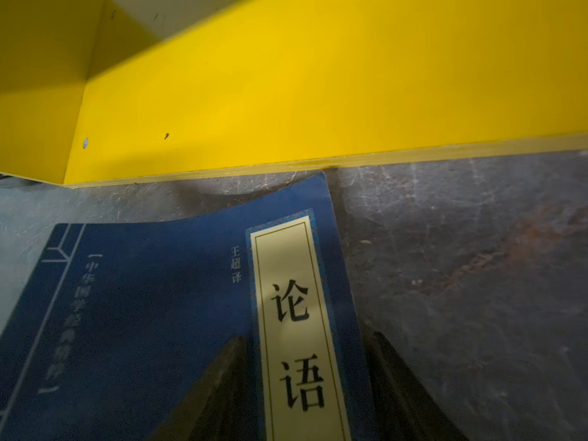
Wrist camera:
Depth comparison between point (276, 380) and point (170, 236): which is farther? Point (170, 236).
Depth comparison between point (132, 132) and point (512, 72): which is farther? Point (132, 132).
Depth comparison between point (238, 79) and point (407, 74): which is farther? Point (238, 79).
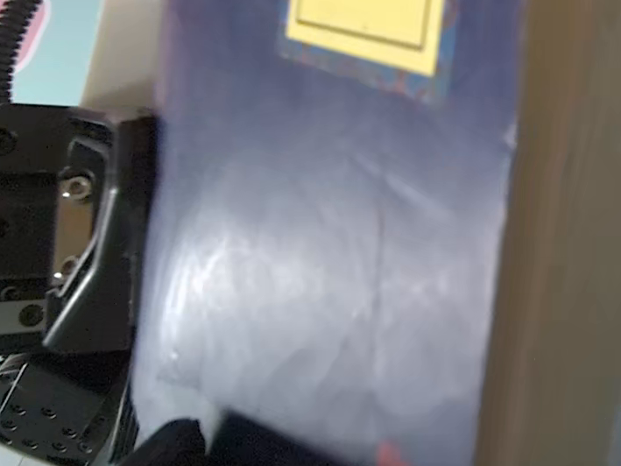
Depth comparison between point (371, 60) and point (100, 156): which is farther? Point (100, 156).
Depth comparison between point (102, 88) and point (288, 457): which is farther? Point (102, 88).
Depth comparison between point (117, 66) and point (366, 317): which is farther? Point (117, 66).
